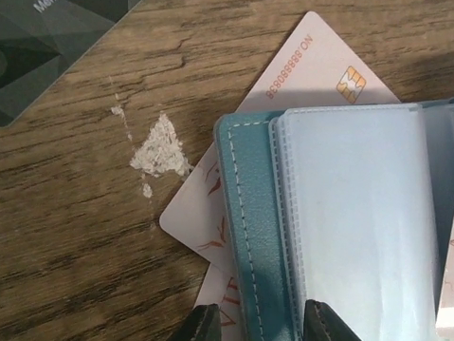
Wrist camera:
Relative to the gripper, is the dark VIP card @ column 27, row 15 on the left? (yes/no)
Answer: yes
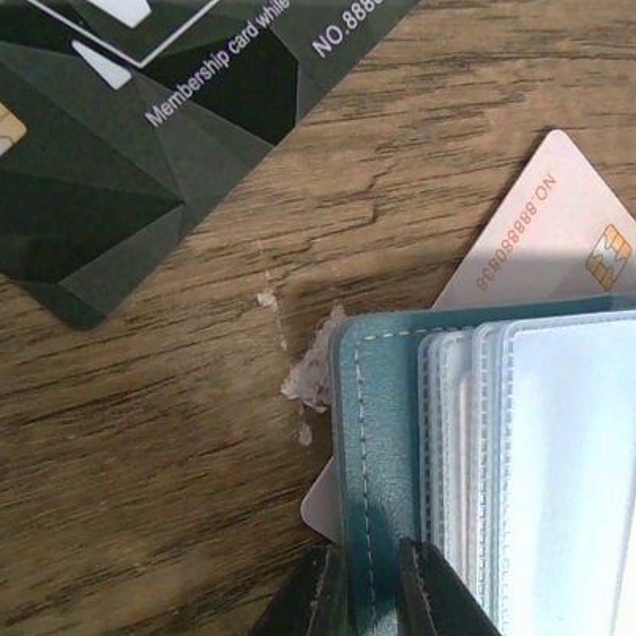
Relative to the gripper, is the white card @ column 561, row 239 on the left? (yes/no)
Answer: no
